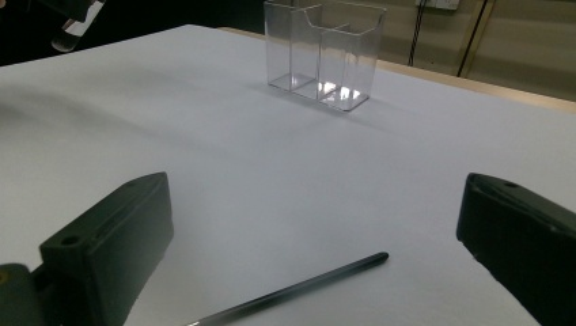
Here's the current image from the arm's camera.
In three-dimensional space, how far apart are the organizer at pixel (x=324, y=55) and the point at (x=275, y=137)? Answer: Roughly 10.6cm.
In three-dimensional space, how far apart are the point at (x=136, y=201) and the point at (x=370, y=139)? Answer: Roughly 25.4cm.
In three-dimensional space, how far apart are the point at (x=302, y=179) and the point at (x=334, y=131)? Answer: Roughly 8.4cm.
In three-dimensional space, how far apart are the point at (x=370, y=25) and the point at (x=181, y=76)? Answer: Roughly 26.2cm.
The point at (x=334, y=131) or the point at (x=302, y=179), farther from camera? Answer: The point at (x=334, y=131).
